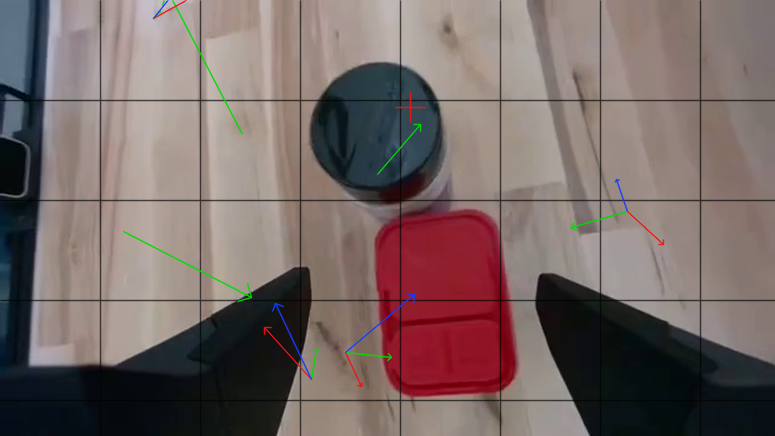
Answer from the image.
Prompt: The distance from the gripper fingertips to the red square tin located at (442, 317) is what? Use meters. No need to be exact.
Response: 0.04

